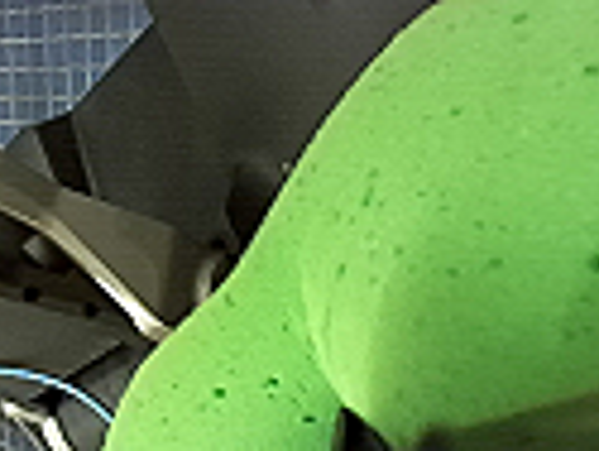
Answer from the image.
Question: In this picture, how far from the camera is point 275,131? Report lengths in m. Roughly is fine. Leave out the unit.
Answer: 0.32

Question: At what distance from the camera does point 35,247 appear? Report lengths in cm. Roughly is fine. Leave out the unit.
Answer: 24

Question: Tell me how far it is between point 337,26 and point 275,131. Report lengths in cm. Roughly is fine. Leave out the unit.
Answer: 9

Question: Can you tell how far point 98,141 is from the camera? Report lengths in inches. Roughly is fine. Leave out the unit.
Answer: 18

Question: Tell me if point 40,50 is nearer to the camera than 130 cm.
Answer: Yes

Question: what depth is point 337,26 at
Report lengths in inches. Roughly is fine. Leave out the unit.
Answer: 11

